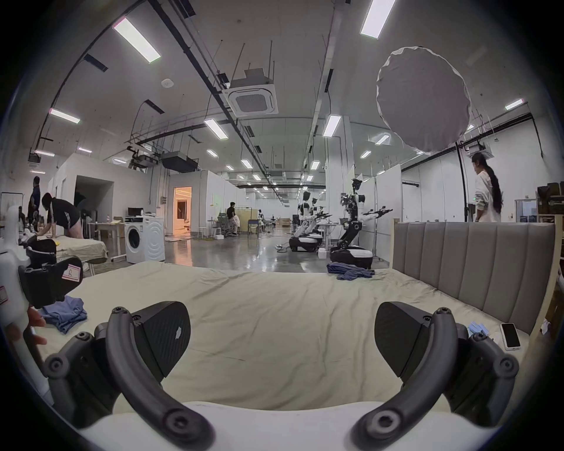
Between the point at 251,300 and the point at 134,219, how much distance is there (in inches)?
114.57

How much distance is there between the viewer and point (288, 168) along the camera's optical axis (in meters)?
8.549

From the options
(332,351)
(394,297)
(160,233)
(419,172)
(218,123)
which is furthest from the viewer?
(419,172)

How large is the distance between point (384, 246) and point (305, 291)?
2.935 metres

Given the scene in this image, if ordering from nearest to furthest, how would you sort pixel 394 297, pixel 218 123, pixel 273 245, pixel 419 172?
1. pixel 394 297
2. pixel 218 123
3. pixel 273 245
4. pixel 419 172

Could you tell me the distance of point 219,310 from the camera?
0.562 m

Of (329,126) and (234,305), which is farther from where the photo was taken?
(329,126)

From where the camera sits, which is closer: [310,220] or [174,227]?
[310,220]

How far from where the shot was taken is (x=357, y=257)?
7.996ft

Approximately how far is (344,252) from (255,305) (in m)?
2.171

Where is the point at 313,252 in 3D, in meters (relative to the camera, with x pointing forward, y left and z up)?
(4.230, -0.824, -0.690)

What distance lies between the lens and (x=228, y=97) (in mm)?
2667

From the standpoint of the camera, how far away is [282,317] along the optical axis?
545 mm

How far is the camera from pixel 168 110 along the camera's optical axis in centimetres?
468.4

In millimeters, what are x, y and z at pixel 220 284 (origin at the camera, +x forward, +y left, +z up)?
(817, 329, -314)

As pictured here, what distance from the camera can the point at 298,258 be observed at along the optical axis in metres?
3.670

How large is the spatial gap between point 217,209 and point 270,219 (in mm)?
2577

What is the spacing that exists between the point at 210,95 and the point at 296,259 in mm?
6103

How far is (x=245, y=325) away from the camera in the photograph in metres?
0.481

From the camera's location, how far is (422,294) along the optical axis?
570mm

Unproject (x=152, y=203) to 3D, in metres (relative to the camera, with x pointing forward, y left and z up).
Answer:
(6.419, 6.181, 1.097)

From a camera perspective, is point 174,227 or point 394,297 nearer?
point 394,297

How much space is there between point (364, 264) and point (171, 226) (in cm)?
808.3
